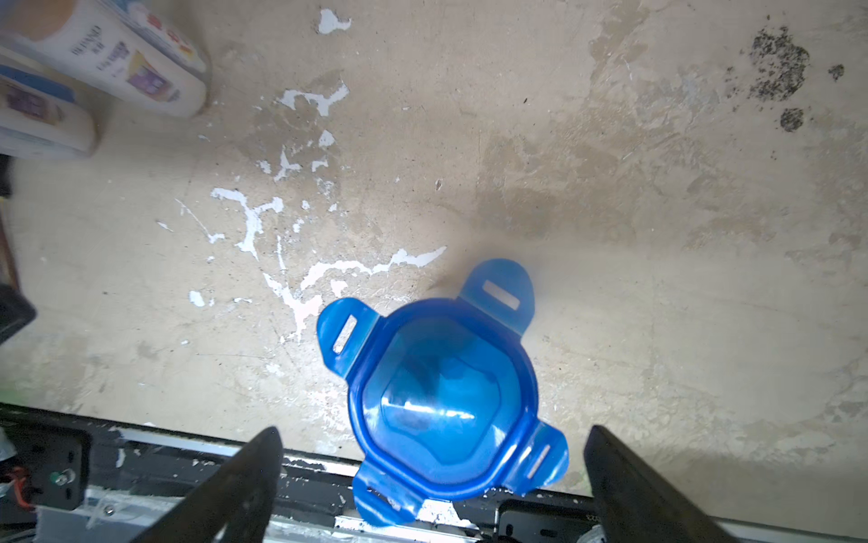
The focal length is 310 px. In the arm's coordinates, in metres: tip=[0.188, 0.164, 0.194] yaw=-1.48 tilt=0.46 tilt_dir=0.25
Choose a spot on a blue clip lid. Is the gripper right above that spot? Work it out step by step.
Blue clip lid: at (441, 395)
Spot straight below the gripper: (440, 392)
Error right in the image ≈ 0.001 m
Error up in the image ≈ -0.001 m
Image right, in the arm's axes = (cos(yaw), sin(yaw)) = (cos(-1.48), sin(-1.48)) = (0.091, -0.996)
Image up, in the arm's axes = (-sin(yaw), cos(yaw)) = (0.996, 0.091)
Move = error right × image right + error up × image up = 0.001 × (0.091, -0.996) + (-0.001) × (0.996, 0.091) = (-0.001, -0.001) m
Target = tip + move = (0.188, 0.164) + (-0.001, -0.001) = (0.187, 0.163) m
Length of the move = √((-0.001)² + (-0.001)²) = 0.001 m
Lined up (within 0.02 m)? 0.001 < 0.02, so yes
